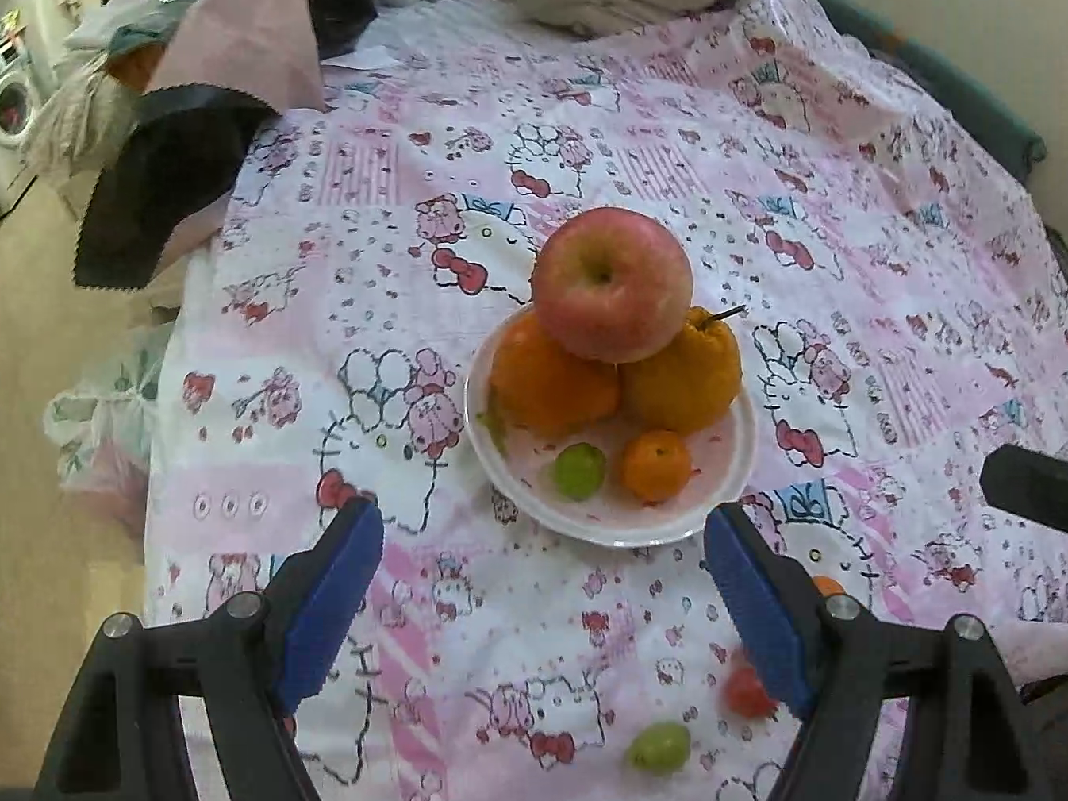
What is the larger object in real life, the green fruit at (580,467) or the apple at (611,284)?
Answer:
the apple
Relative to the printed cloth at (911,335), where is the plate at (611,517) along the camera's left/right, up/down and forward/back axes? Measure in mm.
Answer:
337 mm left, 128 mm down, 111 mm back
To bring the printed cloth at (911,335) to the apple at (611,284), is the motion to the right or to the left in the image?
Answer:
left
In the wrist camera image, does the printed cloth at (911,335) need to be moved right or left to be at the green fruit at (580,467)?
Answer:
left
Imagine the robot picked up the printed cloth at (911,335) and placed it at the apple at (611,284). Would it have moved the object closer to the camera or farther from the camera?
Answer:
closer
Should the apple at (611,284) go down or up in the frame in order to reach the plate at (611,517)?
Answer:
down
